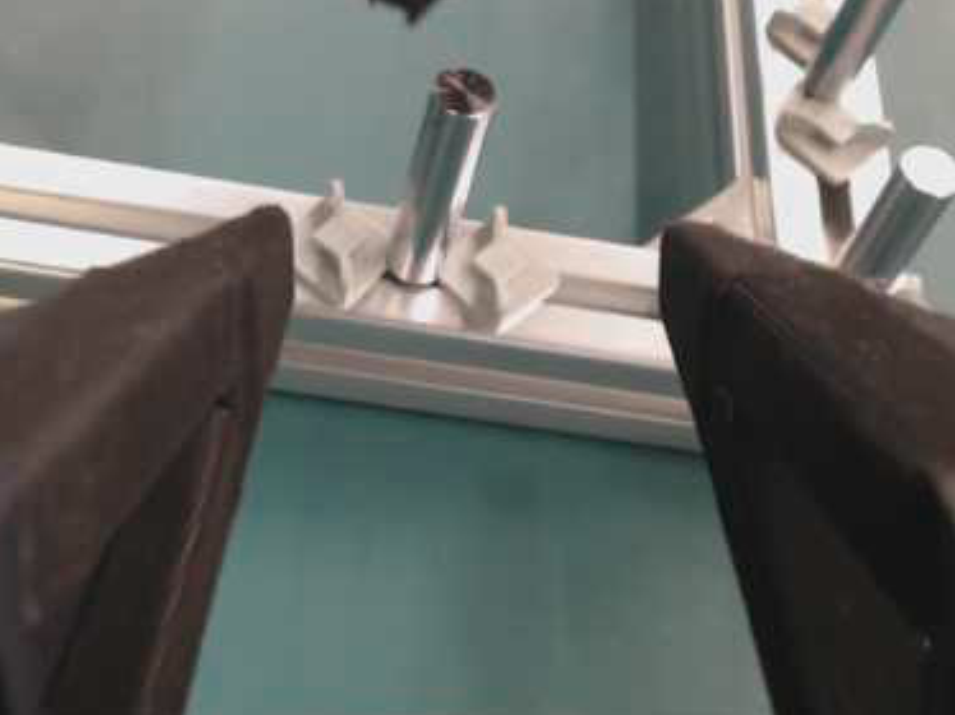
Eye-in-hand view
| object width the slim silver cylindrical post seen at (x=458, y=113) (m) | 0.012 |
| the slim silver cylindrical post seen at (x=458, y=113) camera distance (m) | 0.284 |
